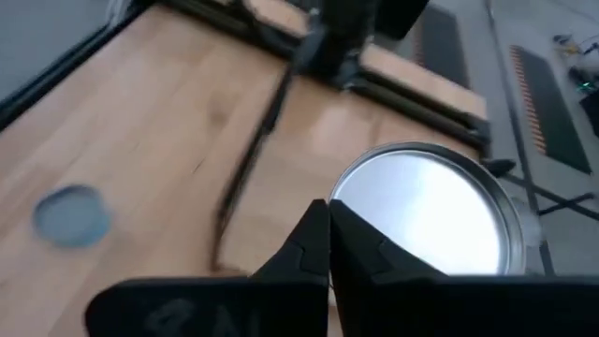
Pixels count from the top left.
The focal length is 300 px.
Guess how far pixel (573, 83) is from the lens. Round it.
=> Roughly 128 in.
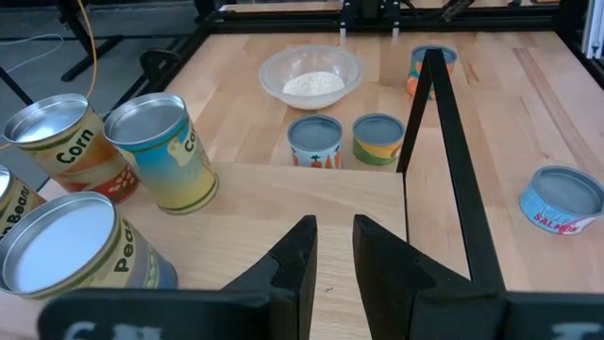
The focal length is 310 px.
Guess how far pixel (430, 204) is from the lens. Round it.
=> Roughly 13 in.
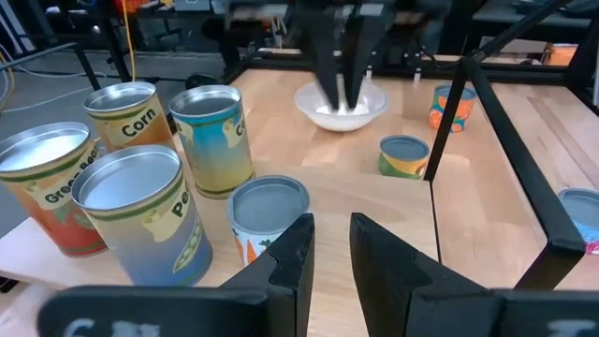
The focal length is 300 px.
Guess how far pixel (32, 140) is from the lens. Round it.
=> Roughly 10 in.
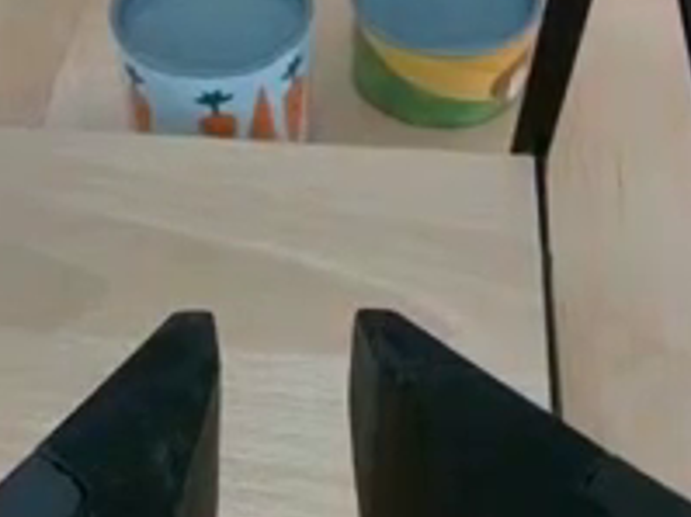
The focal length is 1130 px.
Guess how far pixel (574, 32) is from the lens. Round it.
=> Roughly 11 in.
